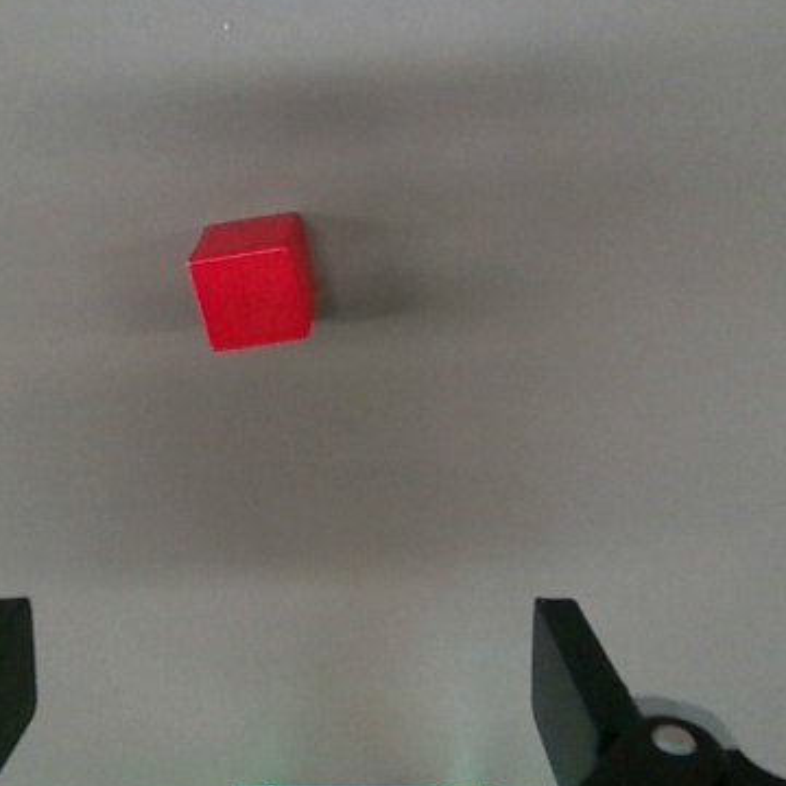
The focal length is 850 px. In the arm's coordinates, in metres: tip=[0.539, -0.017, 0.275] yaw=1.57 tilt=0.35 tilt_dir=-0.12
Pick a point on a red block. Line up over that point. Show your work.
Red block: at (252, 267)
Going straight down, the gripper lands at: (339, 182)
Offset right in the image ≈ -0.039 m
Offset up in the image ≈ -0.024 m
Image right, in the arm's axes = (cos(yaw), sin(yaw)) = (cos(1.57), sin(1.57)) = (0.001, 1.000)
Image up, in the arm's axes = (-sin(yaw), cos(yaw)) = (-1.000, 0.001)
Move = offset right * image right + offset up * image up = -0.039 * (0.001, 1.000) + (-0.024) * (-1.000, 0.001) = (0.024, -0.039) m
Target = tip + move = (0.539, -0.017) + (0.024, -0.039) = (0.563, -0.056) m
Distance to move = sqrt(0.024^2 + (-0.039)^2) = 0.046 m
Lined up to begin with (within 0.02 m)? 0.046 >= 0.02, so no
